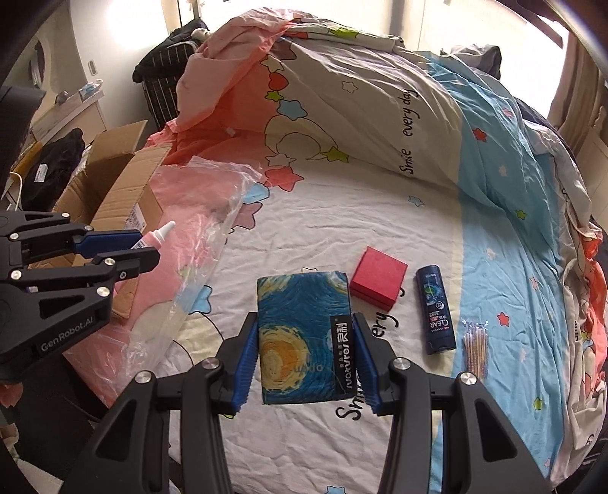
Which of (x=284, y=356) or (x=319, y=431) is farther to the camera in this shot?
(x=319, y=431)

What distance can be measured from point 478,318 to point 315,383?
0.359 meters

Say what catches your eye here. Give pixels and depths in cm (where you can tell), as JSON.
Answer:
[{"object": "dark blue bottle", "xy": [434, 310], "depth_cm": 29.1}, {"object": "bed", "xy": [304, 222], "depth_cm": 40.3}, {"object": "blue swirl-print tissue pack", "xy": [302, 338], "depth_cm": 9.9}, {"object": "dark striped bag", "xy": [167, 76]}]

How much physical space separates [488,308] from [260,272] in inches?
15.76

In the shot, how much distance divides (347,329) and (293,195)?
374 mm

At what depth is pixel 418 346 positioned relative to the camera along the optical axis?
28.8 centimetres

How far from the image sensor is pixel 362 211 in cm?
41.9

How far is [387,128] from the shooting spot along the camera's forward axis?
0.401 m

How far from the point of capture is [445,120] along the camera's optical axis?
34.8cm

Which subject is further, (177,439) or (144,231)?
(144,231)

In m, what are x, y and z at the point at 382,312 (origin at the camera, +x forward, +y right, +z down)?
(0.316, 0.112, 0.076)

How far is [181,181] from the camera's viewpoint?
431 millimetres

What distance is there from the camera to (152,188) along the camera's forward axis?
1.423 ft

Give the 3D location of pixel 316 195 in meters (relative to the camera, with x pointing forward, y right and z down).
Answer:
(0.439, 0.023, -0.125)

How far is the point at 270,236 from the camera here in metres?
0.385

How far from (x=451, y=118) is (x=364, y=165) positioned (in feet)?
0.770

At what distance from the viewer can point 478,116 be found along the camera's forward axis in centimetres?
31.6

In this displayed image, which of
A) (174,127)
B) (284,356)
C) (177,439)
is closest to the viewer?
(284,356)
